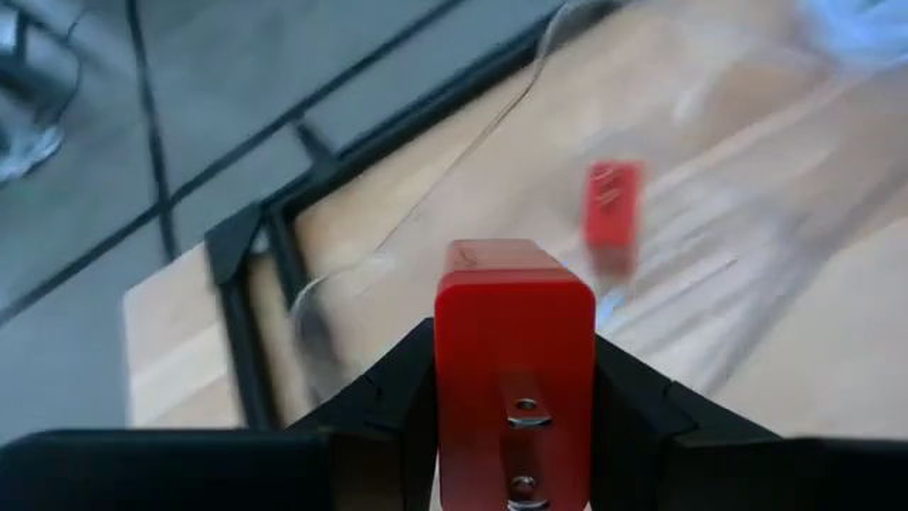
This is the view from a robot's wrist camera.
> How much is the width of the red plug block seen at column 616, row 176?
Approximately 2.8 cm
